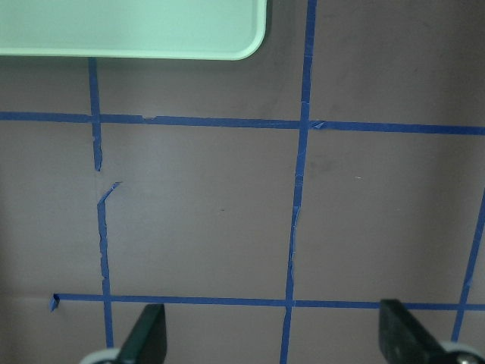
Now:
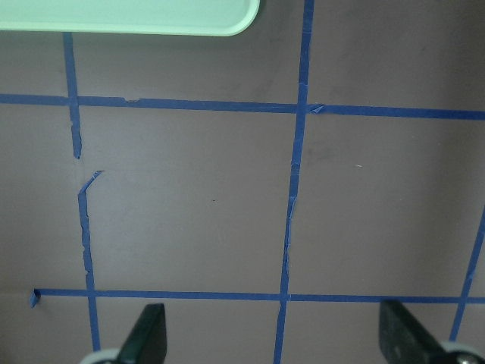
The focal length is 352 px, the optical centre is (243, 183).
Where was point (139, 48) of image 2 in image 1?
[156, 71]
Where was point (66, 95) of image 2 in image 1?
[89, 114]
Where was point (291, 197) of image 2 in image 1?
[295, 207]
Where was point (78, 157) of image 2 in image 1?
[98, 170]
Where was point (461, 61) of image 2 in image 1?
[450, 80]
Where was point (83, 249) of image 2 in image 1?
[101, 255]
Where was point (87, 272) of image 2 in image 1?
[104, 278]
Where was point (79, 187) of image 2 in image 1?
[98, 198]
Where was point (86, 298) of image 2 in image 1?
[102, 303]
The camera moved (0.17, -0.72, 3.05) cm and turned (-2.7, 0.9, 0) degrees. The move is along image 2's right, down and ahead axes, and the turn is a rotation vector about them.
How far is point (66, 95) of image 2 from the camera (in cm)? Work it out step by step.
Same point in image 1: (89, 114)
Lens distortion: small
Without the rotation = (89, 114) rotated by (2.7, -0.9, 0) degrees = (81, 96)
Disparity in x = 81 − 66 = 15 px
Pixels from centre = 81 − 243 = -162 px
Depth = (focal length × move right − pixels from centre × move ahead) / disparity = (352 × 0.17 − (-162) × 3.05) / 15 = (59.84 − (-494.1)) / 15 = 553.94 / 15 = 36.9 cm
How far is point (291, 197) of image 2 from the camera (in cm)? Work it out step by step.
Same point in image 1: (295, 207)
Lens distortion: small
Without the rotation = (295, 207) rotated by (2.7, -0.9, 0) degrees = (289, 190)
Disparity in y = 190 − 197 = -7 px, too small to triangulate
Estimated depth ≈ 41.2 cm
